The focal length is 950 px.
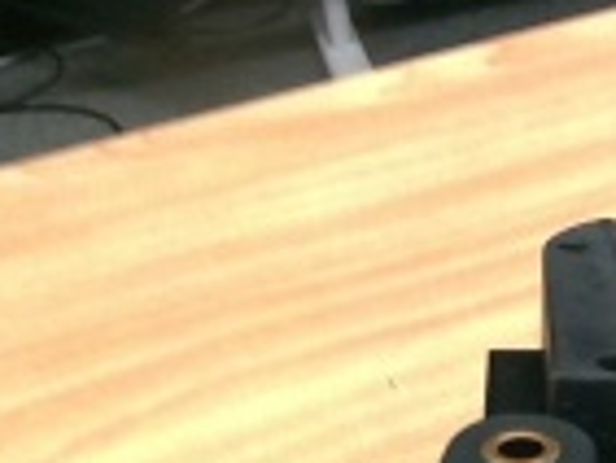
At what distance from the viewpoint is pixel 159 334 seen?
0.839ft

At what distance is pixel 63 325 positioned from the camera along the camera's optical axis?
0.266 metres

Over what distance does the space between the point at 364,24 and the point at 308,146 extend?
4.746 ft

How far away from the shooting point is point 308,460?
0.215 meters

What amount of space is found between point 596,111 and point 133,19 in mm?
1269

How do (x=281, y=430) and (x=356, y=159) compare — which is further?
(x=356, y=159)

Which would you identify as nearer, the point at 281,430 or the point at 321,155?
the point at 281,430

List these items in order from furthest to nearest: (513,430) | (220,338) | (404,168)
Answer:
(404,168)
(220,338)
(513,430)

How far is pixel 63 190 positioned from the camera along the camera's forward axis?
31.5 centimetres

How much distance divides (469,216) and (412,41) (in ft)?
4.621

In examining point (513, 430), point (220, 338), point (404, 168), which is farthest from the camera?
point (404, 168)

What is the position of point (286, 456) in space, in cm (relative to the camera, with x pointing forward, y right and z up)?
(21.7, -0.4, -5.0)

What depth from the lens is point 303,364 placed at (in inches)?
9.34

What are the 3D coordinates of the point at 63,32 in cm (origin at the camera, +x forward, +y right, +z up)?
(181.9, -41.4, 35.0)

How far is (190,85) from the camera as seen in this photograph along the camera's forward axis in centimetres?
164.4

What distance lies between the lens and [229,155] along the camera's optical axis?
1.026 feet

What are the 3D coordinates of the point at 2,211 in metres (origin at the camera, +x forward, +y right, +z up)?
(0.311, -0.088, 0.006)

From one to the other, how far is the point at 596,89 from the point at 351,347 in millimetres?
132

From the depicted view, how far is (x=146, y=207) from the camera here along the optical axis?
0.981 ft

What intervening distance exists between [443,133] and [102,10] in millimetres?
1303

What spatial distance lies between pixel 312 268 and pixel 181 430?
0.058 m

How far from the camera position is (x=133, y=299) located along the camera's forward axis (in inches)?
10.58
